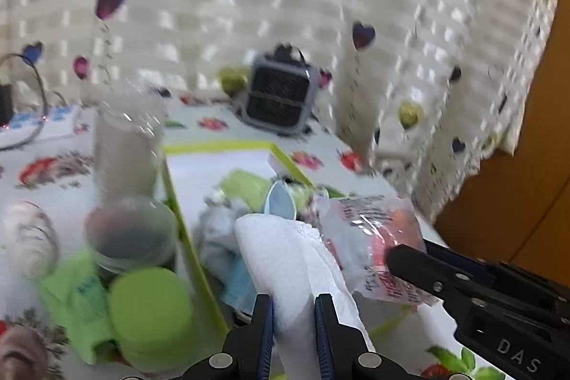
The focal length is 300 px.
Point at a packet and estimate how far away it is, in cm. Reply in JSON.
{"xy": [364, 237], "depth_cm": 16.7}
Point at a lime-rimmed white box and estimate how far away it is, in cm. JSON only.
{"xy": [215, 158], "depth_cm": 36.6}
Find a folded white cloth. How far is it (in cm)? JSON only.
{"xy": [292, 266], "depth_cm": 13.0}
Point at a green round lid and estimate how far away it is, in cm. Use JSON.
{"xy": [150, 310], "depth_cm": 14.8}
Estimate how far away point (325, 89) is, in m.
0.639
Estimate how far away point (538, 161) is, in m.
0.676
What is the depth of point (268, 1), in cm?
44.5
